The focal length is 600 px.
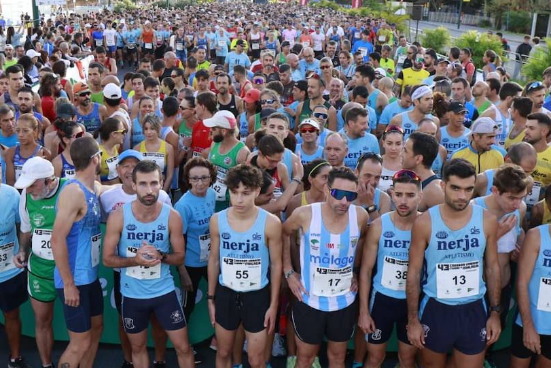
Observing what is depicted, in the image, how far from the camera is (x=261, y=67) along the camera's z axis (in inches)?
536

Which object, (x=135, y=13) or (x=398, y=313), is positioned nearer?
(x=398, y=313)

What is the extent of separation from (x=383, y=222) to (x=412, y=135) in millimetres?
1028

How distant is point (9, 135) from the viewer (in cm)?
651

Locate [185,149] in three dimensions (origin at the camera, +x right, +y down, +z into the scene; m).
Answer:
(-1.09, -0.42, 7.27)

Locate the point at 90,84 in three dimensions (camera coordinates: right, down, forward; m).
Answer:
(-2.83, -1.52, 9.18)

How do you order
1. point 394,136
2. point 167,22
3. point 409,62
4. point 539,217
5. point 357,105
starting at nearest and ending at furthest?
point 539,217, point 394,136, point 357,105, point 409,62, point 167,22

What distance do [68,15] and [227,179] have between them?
41045 millimetres

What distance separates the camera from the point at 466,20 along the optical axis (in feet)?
192

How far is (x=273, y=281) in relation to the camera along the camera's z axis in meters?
4.12

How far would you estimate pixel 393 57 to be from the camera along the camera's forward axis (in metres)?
21.2

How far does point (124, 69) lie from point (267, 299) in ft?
73.6

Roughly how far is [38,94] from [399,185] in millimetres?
6823

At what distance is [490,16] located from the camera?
179ft

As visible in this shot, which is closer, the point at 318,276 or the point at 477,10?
the point at 318,276

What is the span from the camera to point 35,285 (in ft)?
14.4

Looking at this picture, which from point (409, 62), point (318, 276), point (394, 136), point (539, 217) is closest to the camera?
point (318, 276)

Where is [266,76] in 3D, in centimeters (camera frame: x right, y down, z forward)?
(-19, -226, 1284)

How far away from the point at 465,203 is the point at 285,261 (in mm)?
1293

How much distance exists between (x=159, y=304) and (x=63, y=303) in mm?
685

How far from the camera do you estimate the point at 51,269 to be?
436 cm

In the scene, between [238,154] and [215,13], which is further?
[215,13]

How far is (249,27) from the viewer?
25.5 m
